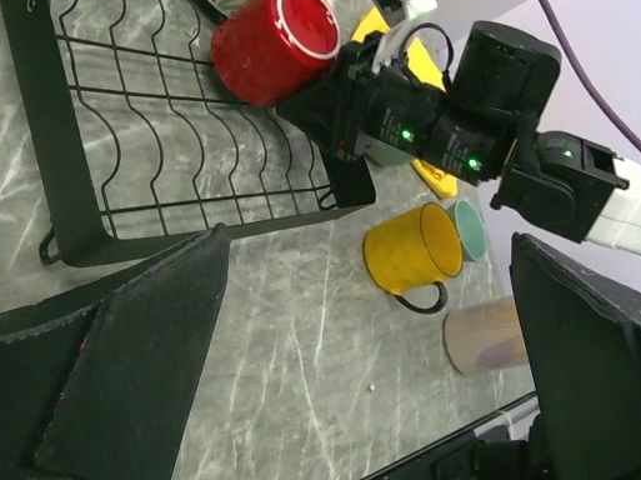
> Should the end effector go left or right so it's aligned with the yellow cup located at [412, 249]?
A) left B) right
B
> Along the gripper's forward direction, how far do the fingertips have left to the red cup located at [280, 41]?
A) 163 mm B) 400 mm C) 255 mm D) 104 mm
C
> Is it a move to the right to line the TCP up with the red cup located at [280, 41]?
A) Yes B) No
B
> Is the yellow cup located at [412, 249] beyond where the jaws end up after a 300 mm advance along their pointing direction?
A) No B) Yes
A
